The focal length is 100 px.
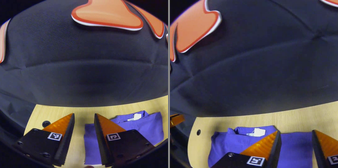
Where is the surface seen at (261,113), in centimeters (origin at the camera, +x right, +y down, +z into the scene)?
(2.6, 13.5, 39.8)

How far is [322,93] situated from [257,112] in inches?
10.03

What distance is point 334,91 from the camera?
0.745 ft

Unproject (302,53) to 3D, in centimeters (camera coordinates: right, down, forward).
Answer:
(8.1, -6.4, 15.6)

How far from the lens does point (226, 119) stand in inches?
19.11

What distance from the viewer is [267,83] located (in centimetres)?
23.7

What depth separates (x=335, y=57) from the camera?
141mm

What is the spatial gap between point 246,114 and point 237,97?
6.03 inches

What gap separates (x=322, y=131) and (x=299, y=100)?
14.1 cm

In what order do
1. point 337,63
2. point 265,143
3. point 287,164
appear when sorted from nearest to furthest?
point 265,143 < point 337,63 < point 287,164

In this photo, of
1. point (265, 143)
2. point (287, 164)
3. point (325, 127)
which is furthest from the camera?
point (325, 127)

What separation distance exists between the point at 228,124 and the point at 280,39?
45.8cm

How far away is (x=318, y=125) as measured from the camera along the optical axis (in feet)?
0.808

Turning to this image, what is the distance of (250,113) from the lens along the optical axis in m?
0.408

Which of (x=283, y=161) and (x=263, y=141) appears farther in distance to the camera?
(x=283, y=161)

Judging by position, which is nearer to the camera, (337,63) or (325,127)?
(337,63)

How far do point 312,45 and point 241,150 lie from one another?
0.411 metres

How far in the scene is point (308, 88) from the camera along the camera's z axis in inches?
9.13

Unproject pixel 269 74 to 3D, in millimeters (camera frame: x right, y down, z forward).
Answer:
(33, -23, 211)

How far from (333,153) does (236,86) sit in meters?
0.250

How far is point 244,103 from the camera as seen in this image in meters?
0.338

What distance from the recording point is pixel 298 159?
17.6 centimetres

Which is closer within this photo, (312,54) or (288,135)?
(312,54)
